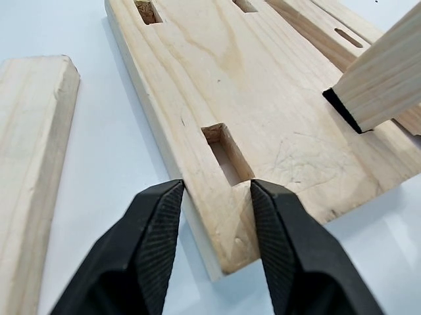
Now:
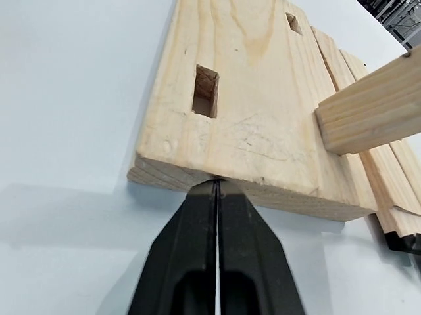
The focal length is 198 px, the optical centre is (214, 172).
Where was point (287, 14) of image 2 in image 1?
out of view
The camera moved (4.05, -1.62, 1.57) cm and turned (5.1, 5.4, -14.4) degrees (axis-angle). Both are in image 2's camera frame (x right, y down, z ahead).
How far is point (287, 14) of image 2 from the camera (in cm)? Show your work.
Match in image 1: out of view, so can't triangulate
Depth by eye ≈ 20.0 cm
